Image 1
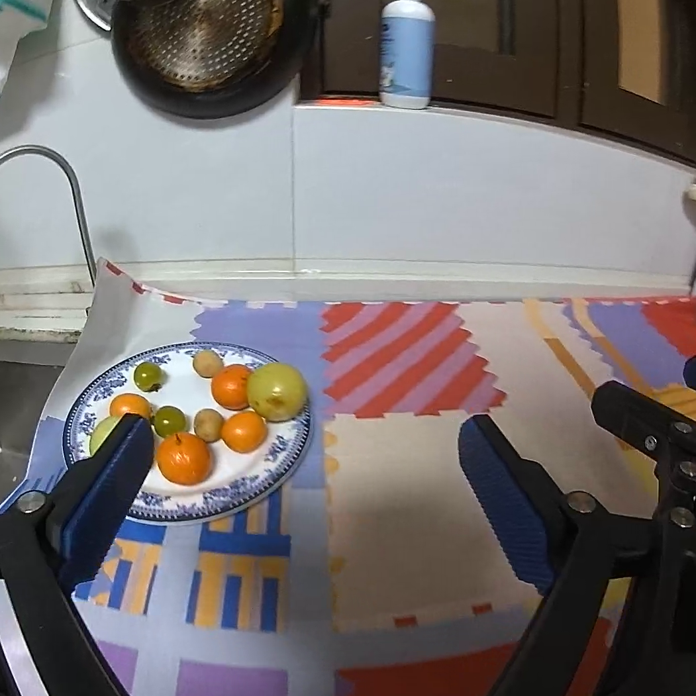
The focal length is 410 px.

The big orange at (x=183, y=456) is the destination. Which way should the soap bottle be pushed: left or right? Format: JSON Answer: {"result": "left"}
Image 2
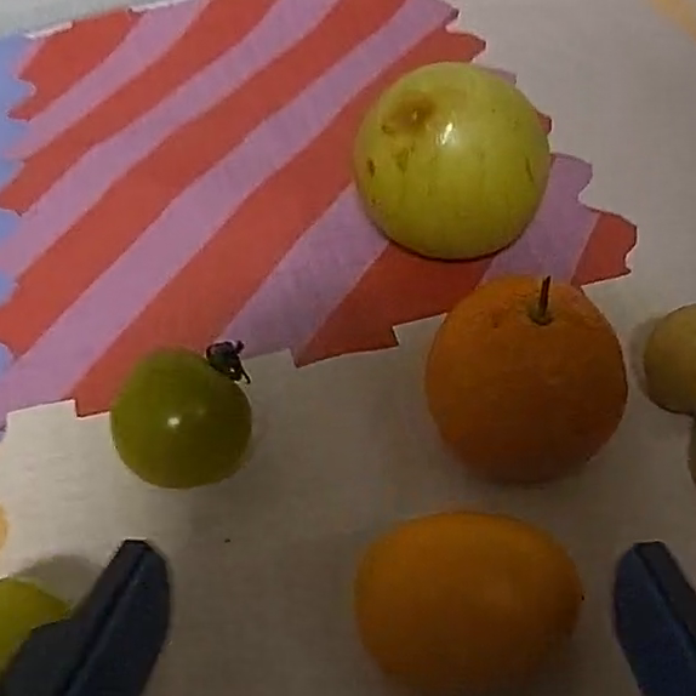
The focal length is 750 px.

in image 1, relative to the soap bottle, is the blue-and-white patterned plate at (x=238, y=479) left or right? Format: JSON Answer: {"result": "left"}
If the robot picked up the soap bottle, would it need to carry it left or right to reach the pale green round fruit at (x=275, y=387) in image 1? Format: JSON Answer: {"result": "left"}
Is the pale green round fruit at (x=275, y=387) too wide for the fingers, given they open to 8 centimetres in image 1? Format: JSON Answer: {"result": false}
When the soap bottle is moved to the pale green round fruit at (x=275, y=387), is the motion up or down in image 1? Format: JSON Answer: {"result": "down"}
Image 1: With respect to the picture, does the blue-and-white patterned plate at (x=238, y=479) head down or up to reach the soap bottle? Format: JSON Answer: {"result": "up"}
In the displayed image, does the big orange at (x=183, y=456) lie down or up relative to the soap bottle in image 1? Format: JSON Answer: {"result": "down"}
